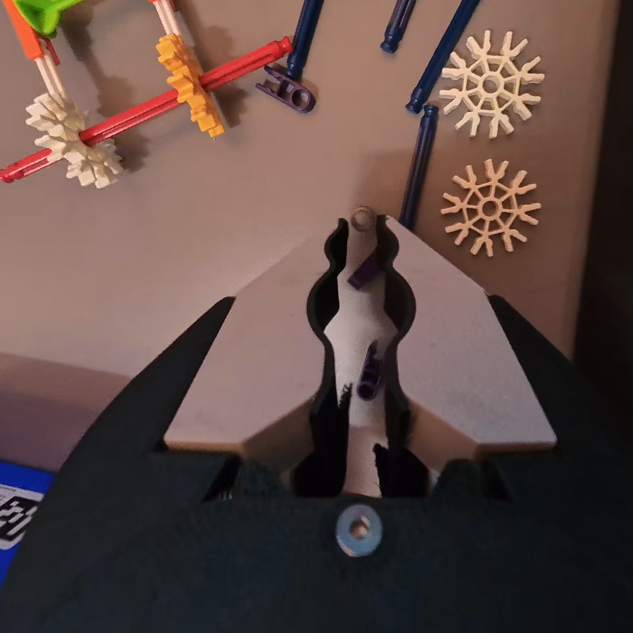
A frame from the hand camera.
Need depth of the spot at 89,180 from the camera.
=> roughly 0.159 metres
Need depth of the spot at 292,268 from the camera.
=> roughly 0.106 metres
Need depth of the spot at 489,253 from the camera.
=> roughly 0.145 metres
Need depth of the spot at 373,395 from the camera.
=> roughly 0.176 metres
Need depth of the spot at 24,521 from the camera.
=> roughly 0.208 metres
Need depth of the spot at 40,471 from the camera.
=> roughly 0.241 metres
